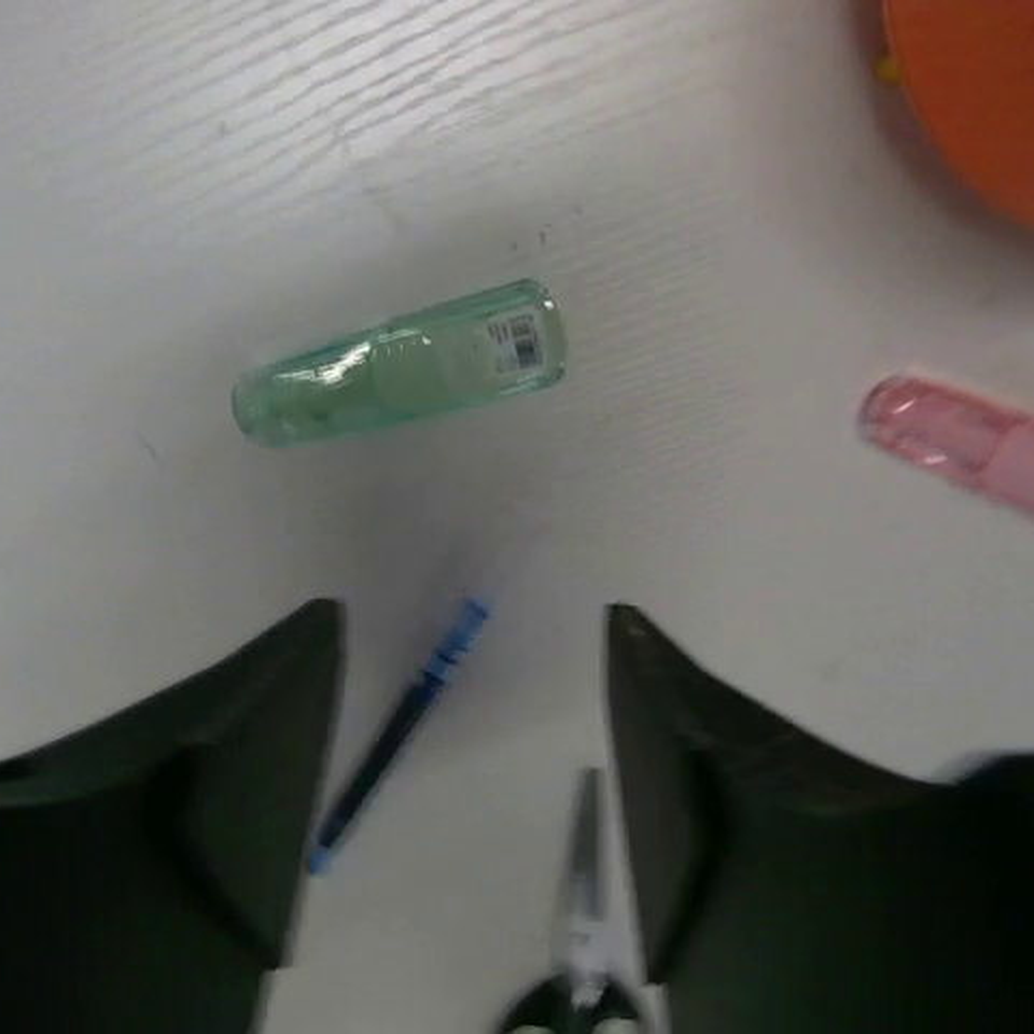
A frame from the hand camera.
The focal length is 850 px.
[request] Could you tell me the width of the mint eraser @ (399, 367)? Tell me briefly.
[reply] Probably around 25 millimetres.
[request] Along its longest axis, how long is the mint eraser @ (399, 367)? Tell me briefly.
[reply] Around 89 millimetres, longest side.
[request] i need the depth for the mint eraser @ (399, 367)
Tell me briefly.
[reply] Depth: 217 millimetres.
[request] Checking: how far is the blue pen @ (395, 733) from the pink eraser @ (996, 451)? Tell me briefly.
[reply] Just about 194 millimetres.
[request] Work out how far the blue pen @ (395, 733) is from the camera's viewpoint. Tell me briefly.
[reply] Roughly 261 millimetres from the viewpoint.
